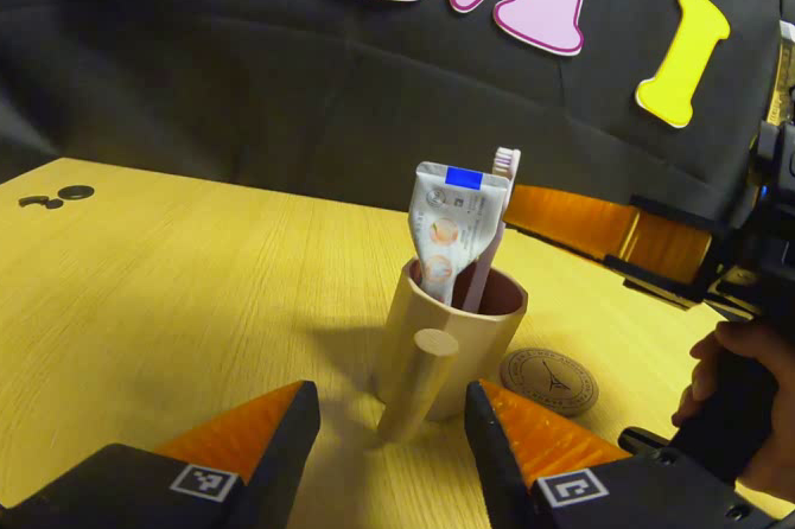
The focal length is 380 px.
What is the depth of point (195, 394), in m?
0.182
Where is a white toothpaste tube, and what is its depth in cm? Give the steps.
Pixel: (456, 195)
Edge pixels: (411, 228), (489, 243)
Apparent size = √((489 - 411)² + (243 - 228)²) = 79 px
Physical size ≈ 4.1 cm
Depth = focal length · physical size / apparent size = 380 · 4.1 / 79 = 19.7 cm
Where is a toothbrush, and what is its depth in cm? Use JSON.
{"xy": [509, 155], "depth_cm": 19.5}
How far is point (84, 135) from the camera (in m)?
0.419
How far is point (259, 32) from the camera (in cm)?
39.5
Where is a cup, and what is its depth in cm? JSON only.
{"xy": [482, 331], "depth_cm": 17.1}
